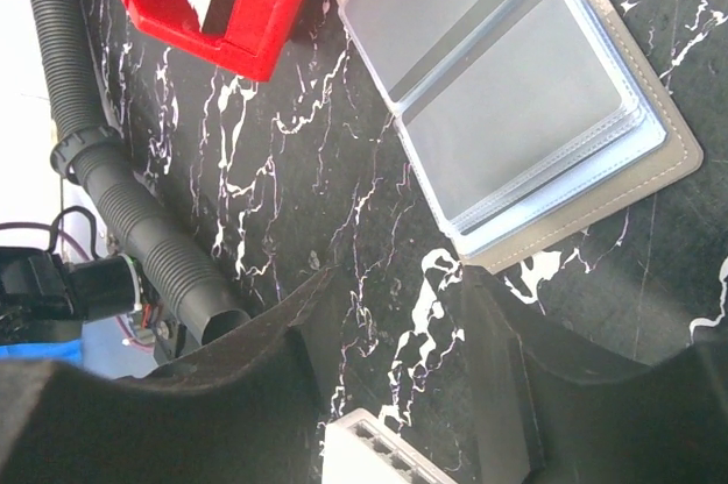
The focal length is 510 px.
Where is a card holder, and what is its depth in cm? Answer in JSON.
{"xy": [518, 101], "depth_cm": 18.3}
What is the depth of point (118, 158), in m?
0.48
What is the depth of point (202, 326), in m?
0.35
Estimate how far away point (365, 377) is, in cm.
29.5
